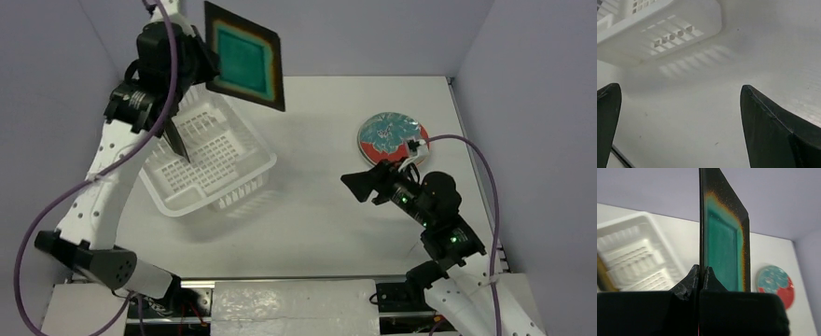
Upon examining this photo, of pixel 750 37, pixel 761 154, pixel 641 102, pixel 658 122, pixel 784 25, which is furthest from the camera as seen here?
pixel 641 102

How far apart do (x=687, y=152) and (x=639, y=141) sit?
4.46 inches

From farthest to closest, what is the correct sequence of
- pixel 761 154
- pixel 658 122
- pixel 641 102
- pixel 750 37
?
1. pixel 641 102
2. pixel 658 122
3. pixel 750 37
4. pixel 761 154

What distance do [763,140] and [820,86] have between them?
0.876ft

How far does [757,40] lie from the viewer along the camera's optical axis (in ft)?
1.37

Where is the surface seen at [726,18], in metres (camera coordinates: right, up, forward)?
(0.029, 0.112, 0.470)

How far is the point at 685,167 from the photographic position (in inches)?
16.64

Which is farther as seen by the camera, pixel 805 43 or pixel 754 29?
pixel 754 29

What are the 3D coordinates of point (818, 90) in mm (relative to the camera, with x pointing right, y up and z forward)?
(131, -7, 346)

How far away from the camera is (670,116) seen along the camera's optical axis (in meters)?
0.47

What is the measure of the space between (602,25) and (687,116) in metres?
0.24

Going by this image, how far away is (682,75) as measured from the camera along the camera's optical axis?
48.5 cm

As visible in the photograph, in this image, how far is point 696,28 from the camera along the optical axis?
0.43m

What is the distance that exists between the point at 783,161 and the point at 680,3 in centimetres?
29.7

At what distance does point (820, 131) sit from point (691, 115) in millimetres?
363

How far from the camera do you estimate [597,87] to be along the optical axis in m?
0.63

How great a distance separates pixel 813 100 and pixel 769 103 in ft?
0.83

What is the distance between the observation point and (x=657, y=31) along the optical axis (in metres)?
0.41

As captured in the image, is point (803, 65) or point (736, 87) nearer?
point (803, 65)

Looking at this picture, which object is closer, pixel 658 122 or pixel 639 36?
pixel 639 36

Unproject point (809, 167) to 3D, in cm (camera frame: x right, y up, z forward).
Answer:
(2.2, -1.9, 6.7)

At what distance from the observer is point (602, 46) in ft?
1.43

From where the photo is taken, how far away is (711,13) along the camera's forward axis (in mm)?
420
